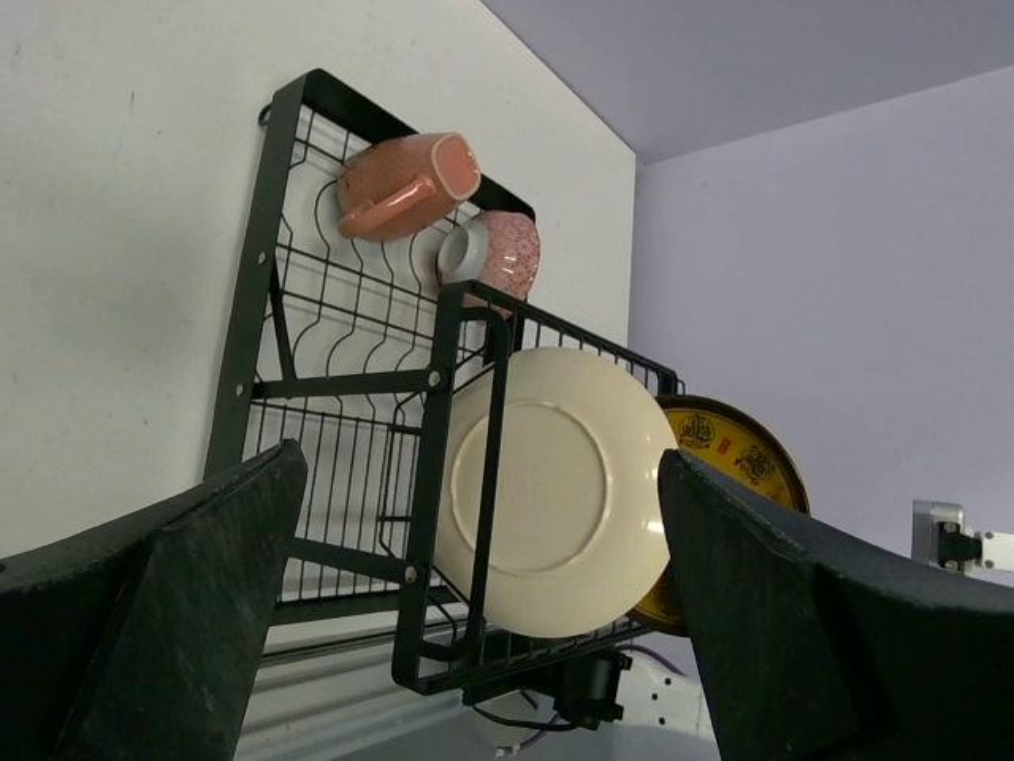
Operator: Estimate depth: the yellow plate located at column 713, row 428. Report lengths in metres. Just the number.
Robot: 0.39
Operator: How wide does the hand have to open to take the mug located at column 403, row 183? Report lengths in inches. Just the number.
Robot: 3
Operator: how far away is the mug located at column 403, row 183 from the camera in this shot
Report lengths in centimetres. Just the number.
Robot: 48
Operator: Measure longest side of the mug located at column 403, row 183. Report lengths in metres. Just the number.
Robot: 0.12
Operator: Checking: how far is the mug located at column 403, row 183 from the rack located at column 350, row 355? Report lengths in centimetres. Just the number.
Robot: 16
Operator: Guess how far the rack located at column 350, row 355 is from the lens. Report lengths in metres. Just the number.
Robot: 0.55
